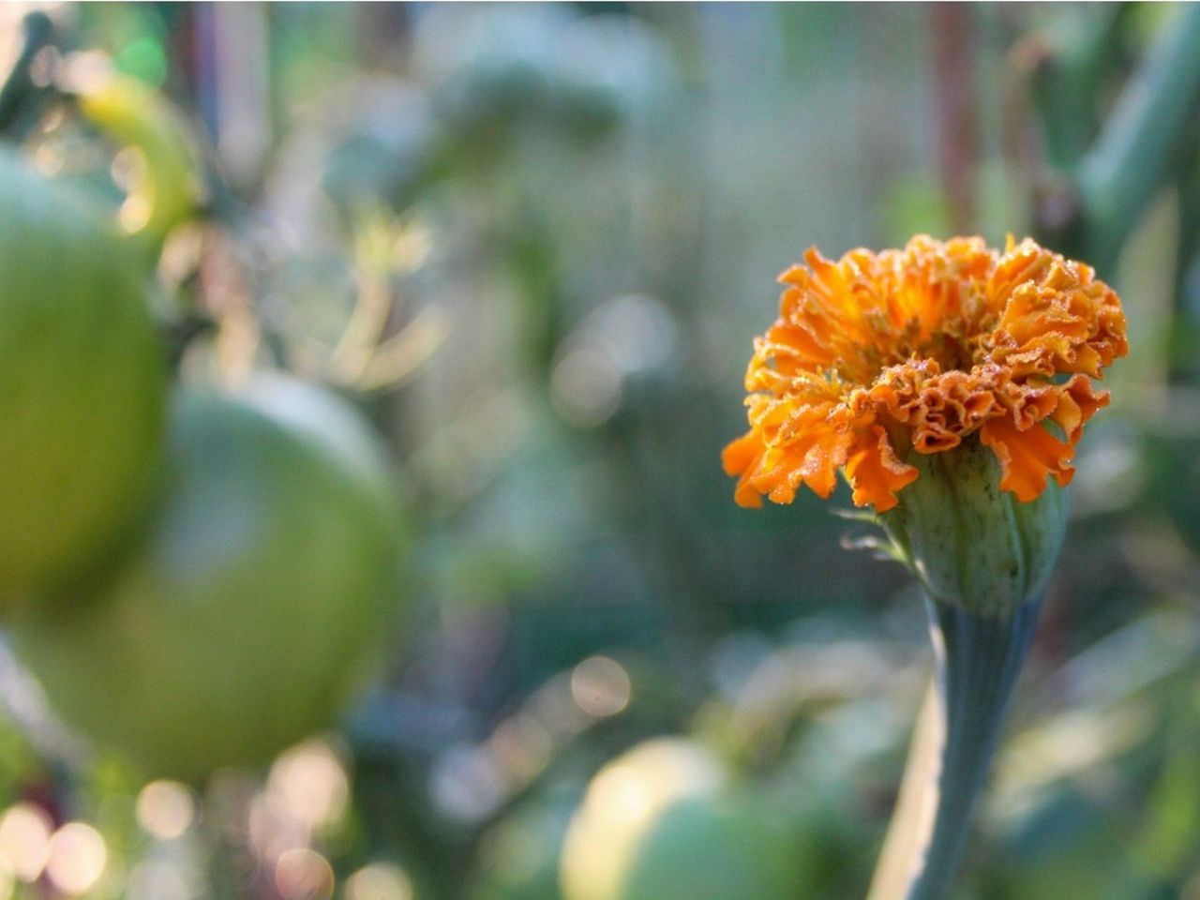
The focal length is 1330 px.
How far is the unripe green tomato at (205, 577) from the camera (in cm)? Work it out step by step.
Edge pixels: (357, 415), (106, 749)
Real size ≈ 12.4 cm
Apparent size = √((357 - 106)² + (749 - 415)²) = 418 px
Depth = focal length × real size / apparent size = 1330 × 12.4 / 418 = 39.5 cm
